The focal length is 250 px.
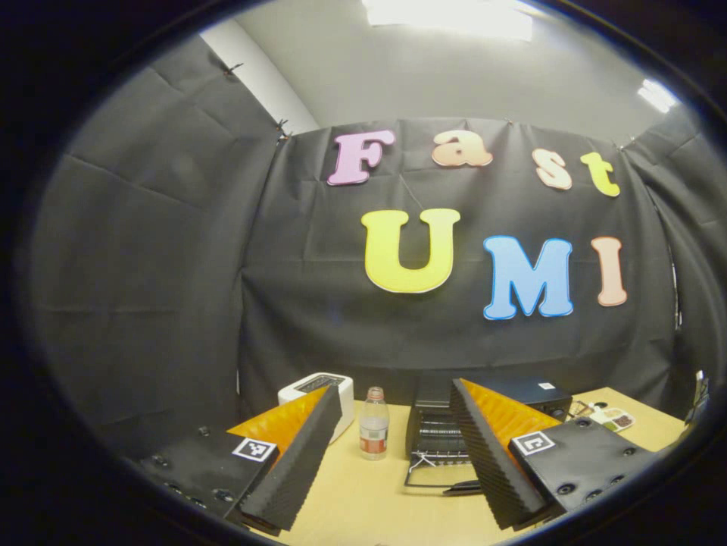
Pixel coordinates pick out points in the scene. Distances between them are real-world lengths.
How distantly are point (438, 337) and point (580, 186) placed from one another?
40.02 inches

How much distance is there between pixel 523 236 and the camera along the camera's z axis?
0.749m

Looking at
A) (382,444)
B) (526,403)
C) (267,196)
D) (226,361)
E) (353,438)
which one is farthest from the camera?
(267,196)

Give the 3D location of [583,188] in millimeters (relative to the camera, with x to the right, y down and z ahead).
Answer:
(989, -458, 694)

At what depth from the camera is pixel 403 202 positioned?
88.9cm

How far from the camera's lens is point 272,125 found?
1104mm

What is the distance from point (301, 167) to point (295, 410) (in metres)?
1.197

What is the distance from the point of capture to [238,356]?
0.931 metres

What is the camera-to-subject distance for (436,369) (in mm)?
743

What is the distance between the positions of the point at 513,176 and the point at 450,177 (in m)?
0.284

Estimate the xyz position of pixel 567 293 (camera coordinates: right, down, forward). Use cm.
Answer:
(74.4, 8.3, 65.4)

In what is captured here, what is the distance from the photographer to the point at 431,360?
75.5cm

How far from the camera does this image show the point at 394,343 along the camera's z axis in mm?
800

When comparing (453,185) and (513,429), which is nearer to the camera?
(513,429)

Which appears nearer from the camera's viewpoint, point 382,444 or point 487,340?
point 382,444

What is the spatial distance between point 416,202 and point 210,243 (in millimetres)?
806

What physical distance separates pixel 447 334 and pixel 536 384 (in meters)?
0.378

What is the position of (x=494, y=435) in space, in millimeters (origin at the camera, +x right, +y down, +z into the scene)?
(53, 78, 69)

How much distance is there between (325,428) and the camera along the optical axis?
106 millimetres

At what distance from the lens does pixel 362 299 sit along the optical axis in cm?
85.1

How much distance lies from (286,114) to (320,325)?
2.004 meters

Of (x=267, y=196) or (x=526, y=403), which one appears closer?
(x=526, y=403)

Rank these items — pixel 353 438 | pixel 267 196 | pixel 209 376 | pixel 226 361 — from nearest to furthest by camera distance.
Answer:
pixel 353 438 < pixel 209 376 < pixel 226 361 < pixel 267 196
